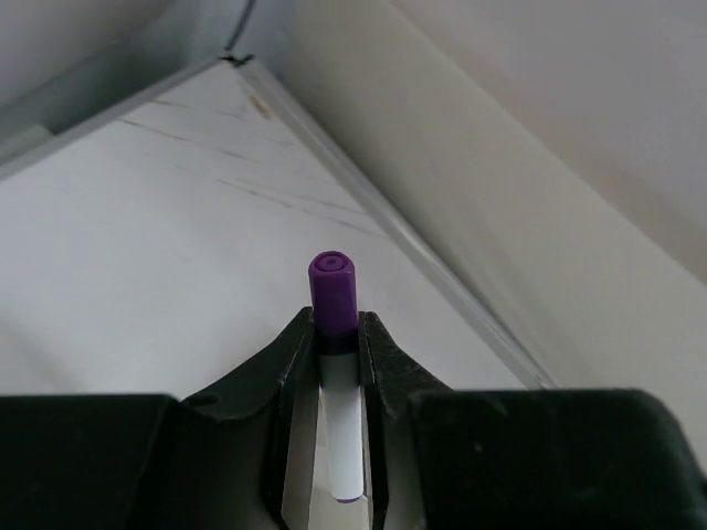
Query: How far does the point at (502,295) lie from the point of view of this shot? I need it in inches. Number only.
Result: 19.9
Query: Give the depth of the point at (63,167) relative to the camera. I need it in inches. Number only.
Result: 12.9
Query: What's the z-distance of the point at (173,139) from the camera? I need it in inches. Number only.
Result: 14.9
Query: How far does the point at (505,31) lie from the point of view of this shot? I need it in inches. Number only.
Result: 13.1
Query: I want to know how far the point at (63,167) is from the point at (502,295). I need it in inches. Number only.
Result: 17.6
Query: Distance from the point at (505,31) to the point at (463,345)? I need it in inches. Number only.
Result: 12.1
